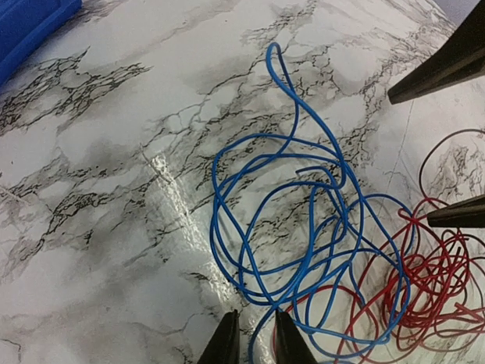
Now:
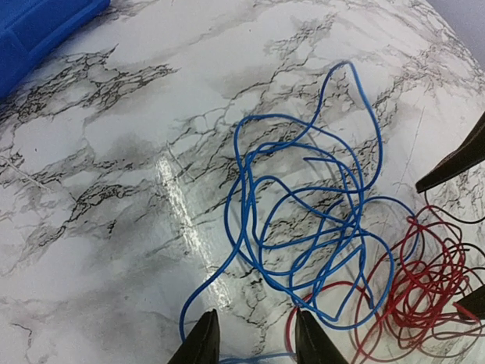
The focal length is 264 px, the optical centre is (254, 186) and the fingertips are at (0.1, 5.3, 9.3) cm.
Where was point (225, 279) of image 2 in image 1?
[207, 285]
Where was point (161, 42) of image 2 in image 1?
[133, 41]
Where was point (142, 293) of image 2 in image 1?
[123, 303]
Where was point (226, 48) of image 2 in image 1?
[200, 41]
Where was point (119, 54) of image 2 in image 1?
[90, 57]
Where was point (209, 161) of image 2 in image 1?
[185, 162]
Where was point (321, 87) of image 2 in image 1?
[303, 75]
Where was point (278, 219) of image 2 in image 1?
[260, 219]
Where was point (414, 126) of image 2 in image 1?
[406, 111]
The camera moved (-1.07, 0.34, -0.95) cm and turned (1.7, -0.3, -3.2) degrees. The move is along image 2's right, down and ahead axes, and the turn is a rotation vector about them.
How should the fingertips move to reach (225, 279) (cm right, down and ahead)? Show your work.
Match in image 1: (207, 285)
Lens distortion: small
With the camera's turn undone = (207, 285) rotated by (-1.7, 0.3, 3.2) degrees = (202, 291)
Parallax in x = 202 - 225 = -23 px
Pixels from centre = 202 - 254 = -52 px
Depth = (focal length × move right - pixels from centre × move ahead) / parallax = (264 × (-1.07) - (-52) × (-0.95)) / (-23) = (-282.48 - 49.4) / (-23) = -331.88 / (-23) = 14.4 cm
Right of the camera ≈ -1.7 cm
Down from the camera ≈ 5.3 cm
From the fingertips = (right, down, depth) - fingertips = (-1.7, 5.3, 14.4) - (0.1, 5.3, 9.3) = (-1.8, 0.0, 5.1) cm
Between the fingers? no
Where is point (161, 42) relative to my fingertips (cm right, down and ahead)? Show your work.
Match in image 1: (133, 41)
Lens distortion: too large to triangulate
Estimated depth ≈ 17.4 cm
Right of the camera ≈ -7.2 cm
Down from the camera ≈ -11.1 cm
From the fingertips = (right, down, depth) - fingertips = (-7.2, -11.1, 17.4) - (0.1, 5.3, 9.3) = (-7.3, -16.4, 8.1) cm
Between the fingers? no
